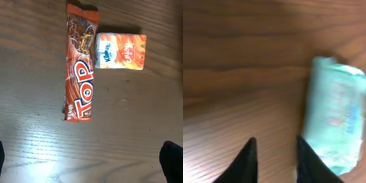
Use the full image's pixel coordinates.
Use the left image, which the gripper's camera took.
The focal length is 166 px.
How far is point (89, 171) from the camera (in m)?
0.321
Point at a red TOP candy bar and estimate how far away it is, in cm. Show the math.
Position in the image: (80, 77)
Endpoints: (80, 120), (83, 10)
Apparent size = sqrt((83 - 80)**2 + (120 - 10)**2) = 110 px
Real size ~ 16.7 cm
Distance = focal length * real size / apparent size = 166 * 16.7 / 110 = 25.2 cm
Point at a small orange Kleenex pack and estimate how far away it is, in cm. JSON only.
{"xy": [120, 51], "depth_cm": 24.4}
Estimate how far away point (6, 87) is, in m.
0.251
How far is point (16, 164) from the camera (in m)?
0.287
